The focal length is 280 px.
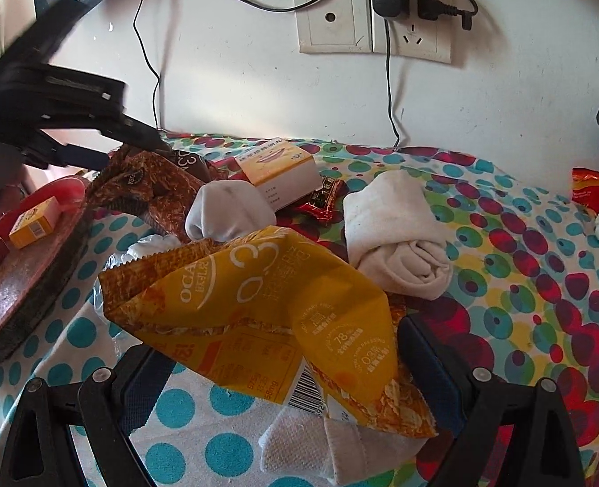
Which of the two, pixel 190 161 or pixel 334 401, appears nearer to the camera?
pixel 334 401

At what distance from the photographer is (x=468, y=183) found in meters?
0.24

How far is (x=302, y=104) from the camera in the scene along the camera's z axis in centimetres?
31.1

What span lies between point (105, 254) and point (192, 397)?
0.18 metres

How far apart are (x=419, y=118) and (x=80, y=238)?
15.08 inches

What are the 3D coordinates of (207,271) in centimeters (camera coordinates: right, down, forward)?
(-2.9, 0.9, 8.4)

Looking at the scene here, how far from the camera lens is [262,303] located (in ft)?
0.31

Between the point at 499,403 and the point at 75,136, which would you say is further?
the point at 75,136

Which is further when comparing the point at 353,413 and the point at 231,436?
the point at 231,436

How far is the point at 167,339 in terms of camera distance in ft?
0.26

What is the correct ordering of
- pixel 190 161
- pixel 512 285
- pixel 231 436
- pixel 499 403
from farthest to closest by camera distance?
pixel 190 161 > pixel 512 285 > pixel 231 436 > pixel 499 403

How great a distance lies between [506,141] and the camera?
0.754 feet

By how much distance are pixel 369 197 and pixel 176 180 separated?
0.14m

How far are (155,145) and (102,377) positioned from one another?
181 millimetres

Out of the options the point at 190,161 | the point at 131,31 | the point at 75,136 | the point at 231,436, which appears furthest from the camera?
the point at 75,136

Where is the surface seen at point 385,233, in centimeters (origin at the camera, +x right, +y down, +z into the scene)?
(4.5, -0.5, 14.0)

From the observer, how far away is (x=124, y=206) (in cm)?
18.2

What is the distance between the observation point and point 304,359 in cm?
9.8

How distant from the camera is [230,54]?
292 mm

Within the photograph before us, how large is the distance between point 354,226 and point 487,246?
0.390 feet

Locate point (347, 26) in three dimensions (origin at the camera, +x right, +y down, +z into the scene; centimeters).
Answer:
(5.2, -22.5, 21.6)

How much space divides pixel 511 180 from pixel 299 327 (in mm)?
305

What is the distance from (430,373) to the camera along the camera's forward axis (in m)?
0.07
